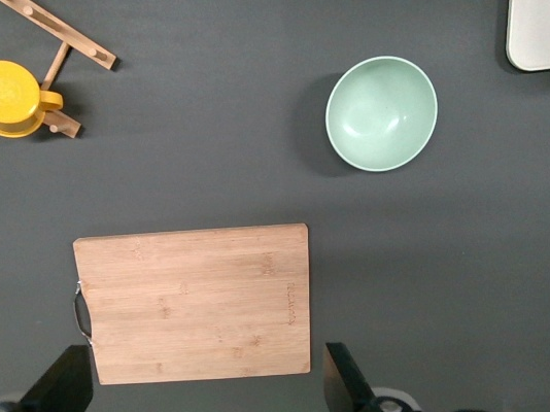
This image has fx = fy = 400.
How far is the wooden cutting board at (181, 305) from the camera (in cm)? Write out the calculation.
Real size ≈ 32.4 cm
Edges: (89, 311), (308, 298)
Size in the image = √((308 - 89)² + (311 - 298)²) = 219 px
Distance = focal length · real size / size in the image = 400 · 32.4 / 219 = 59.2 cm
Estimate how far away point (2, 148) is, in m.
0.54
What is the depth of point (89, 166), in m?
0.55
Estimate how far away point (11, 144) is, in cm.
53.7
